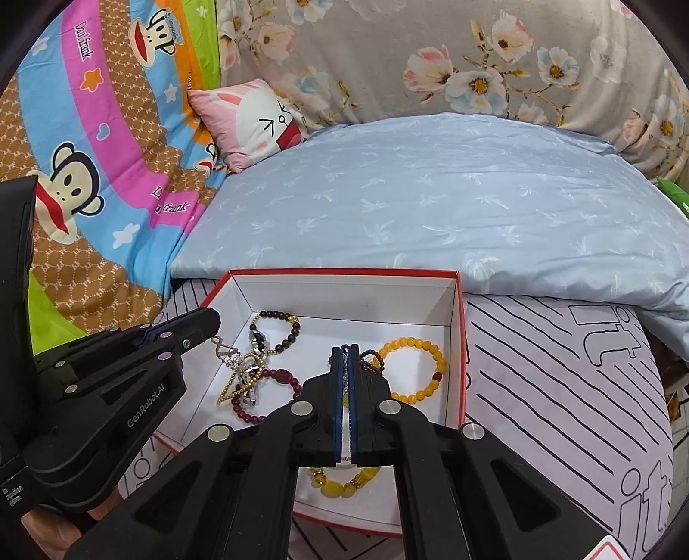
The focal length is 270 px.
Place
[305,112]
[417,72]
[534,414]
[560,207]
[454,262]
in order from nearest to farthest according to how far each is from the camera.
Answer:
1. [534,414]
2. [454,262]
3. [560,207]
4. [417,72]
5. [305,112]

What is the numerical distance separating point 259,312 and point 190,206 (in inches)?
13.74

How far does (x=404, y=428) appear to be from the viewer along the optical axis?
6.7 cm

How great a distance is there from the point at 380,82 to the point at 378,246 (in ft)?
2.624

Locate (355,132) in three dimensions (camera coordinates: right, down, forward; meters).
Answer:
(0.032, -0.520, 0.772)

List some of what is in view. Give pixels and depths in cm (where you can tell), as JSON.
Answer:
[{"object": "thin silver chain", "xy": [226, 353]}, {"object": "monkey-print blanket", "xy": [94, 172]}, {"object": "striped mat", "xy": [559, 387], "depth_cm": 15.8}]

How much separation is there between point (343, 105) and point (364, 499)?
1.073m

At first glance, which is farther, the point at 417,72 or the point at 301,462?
the point at 417,72

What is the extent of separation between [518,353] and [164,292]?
0.498 m

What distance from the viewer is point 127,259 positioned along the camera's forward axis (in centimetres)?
35.9

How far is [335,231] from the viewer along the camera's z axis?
13.21 inches

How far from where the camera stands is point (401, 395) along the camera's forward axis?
19.3cm

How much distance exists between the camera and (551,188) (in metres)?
0.342

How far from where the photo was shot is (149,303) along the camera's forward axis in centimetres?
35.4

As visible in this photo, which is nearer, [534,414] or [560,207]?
[534,414]

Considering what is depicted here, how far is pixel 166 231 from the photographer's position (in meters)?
0.419

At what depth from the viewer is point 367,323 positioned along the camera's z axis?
0.260 m

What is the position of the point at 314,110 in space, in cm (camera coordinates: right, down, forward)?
(-12.3, -69.2, 86.0)
